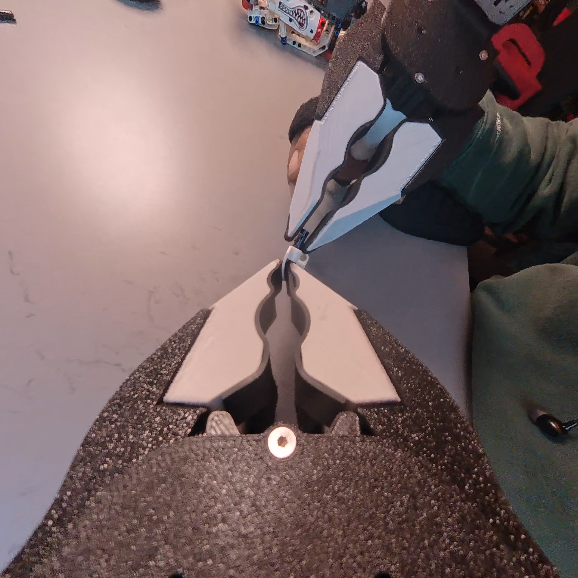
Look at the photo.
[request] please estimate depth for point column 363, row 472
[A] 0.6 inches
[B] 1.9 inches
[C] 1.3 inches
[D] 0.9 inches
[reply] B
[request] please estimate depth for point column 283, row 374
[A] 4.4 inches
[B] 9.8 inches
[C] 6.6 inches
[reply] C
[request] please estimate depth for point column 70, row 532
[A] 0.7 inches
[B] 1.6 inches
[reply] B
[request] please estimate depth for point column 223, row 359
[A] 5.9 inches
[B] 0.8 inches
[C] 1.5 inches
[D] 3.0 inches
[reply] D
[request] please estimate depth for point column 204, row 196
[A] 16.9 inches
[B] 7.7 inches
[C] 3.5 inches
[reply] B
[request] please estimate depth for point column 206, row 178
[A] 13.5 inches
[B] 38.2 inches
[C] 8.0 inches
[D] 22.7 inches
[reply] C
